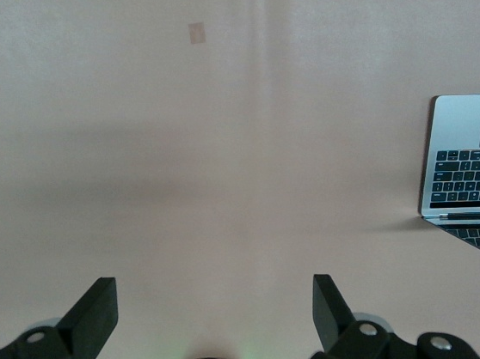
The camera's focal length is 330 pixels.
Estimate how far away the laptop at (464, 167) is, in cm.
52.1
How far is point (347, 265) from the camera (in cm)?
61.2
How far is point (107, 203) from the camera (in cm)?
57.9
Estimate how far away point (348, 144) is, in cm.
55.5
